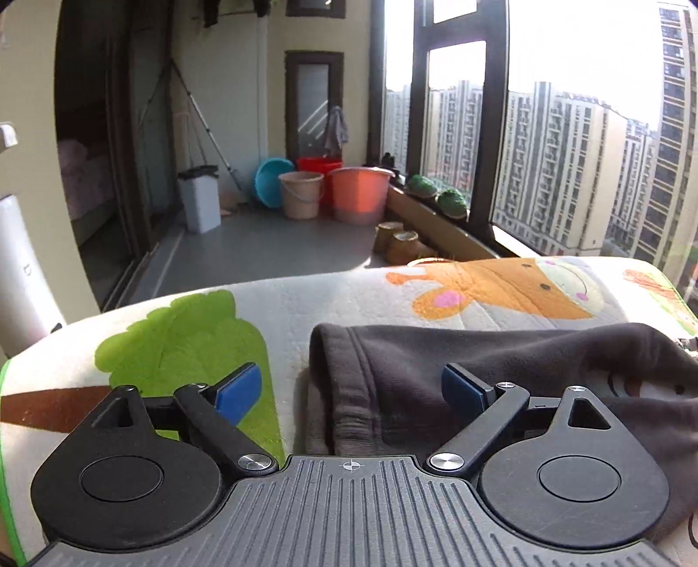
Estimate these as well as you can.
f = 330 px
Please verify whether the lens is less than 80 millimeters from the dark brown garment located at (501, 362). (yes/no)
no
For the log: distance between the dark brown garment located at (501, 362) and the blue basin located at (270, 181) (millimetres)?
2164
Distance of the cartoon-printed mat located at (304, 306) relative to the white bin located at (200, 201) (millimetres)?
1753
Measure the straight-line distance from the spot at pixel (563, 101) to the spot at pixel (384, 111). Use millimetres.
1559
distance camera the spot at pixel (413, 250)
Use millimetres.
1436
